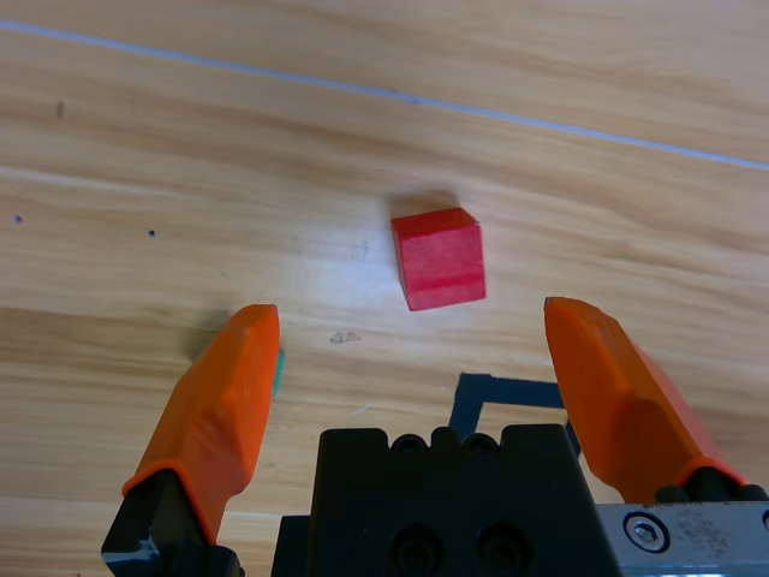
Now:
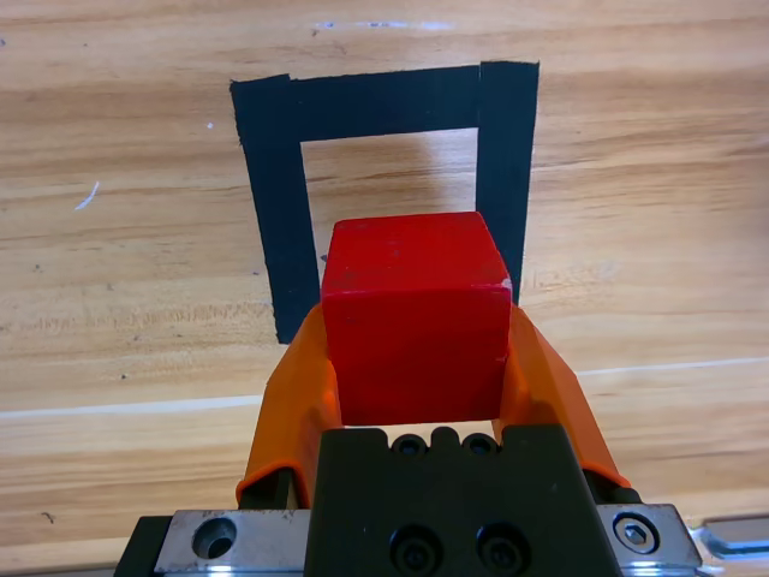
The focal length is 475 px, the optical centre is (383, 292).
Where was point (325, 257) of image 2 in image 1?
hidden
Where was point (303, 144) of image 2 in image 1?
[484, 404]
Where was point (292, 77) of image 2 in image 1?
[492, 375]
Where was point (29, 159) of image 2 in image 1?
[341, 387]
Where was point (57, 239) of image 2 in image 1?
[332, 425]
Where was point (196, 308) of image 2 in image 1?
hidden
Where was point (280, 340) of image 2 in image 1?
hidden
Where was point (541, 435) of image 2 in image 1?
on the gripper
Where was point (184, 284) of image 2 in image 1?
hidden
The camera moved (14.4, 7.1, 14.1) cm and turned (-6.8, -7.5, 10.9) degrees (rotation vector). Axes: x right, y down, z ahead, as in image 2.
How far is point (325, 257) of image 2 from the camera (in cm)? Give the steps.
Same point in image 1: hidden, so can't triangulate
Depth: about 18.5 cm
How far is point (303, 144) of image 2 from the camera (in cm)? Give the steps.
Same point in image 1: (484, 404)
Lens distortion: small
With the camera's turn undone = (484, 404) rotated by (6.8, 7.5, -10.9) degrees = (563, 322)
Disparity in x = 563 - 303 = 260 px
Pixels from centre = 563 - 383 = 180 px
Depth = (focal length * move right - pixels from centre * move ahead) / disparity = (475 * 14.4 - 180 * 14.1) / 260 = (6840 - 2538) / 260 = 4302 / 260 = 16.5 cm
